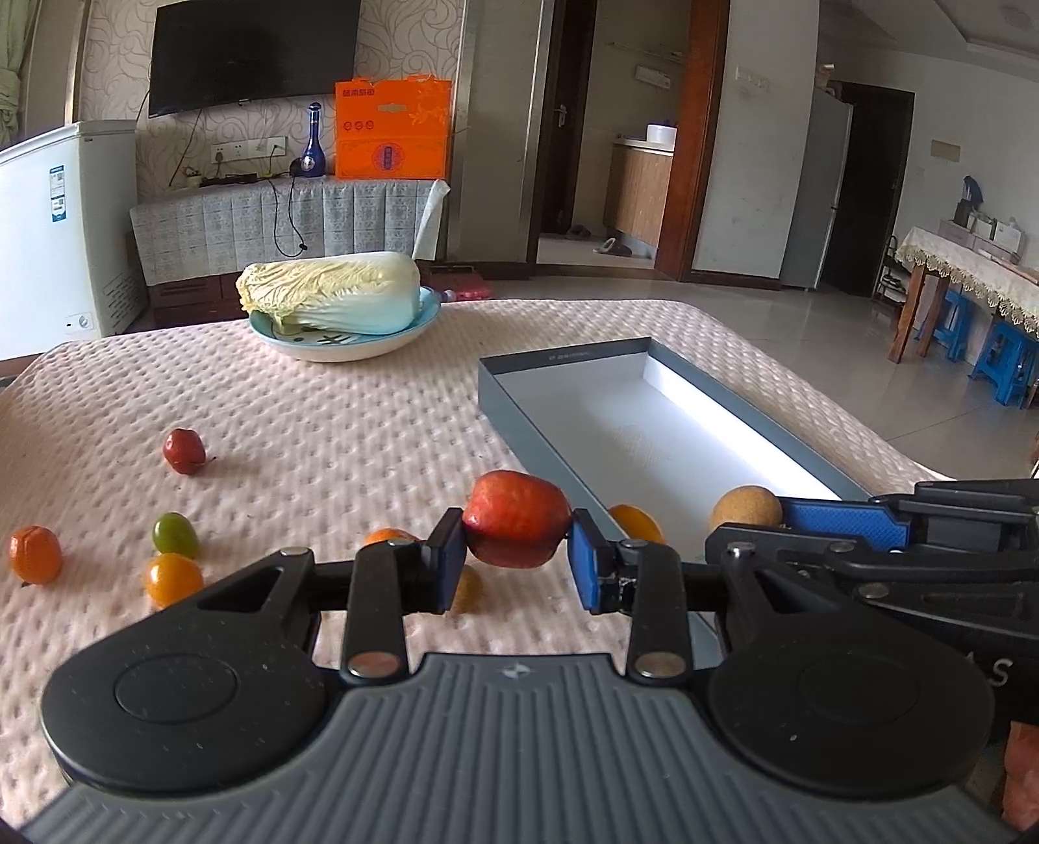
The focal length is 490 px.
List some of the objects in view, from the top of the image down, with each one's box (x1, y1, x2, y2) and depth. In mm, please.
1. black television: [149, 0, 360, 117]; 1261 mm
2. orange gift bag: [335, 76, 451, 179]; 1450 mm
3. blue vase: [300, 102, 326, 177]; 1626 mm
4. blue plate: [249, 287, 440, 362]; 400 mm
5. brown round fruit: [708, 486, 783, 532]; 145 mm
6. orange fruit: [608, 504, 666, 544]; 247 mm
7. green fruit: [152, 512, 200, 560]; 211 mm
8. orange fruit: [145, 552, 203, 609]; 183 mm
9. brown round fruit: [449, 564, 484, 614]; 219 mm

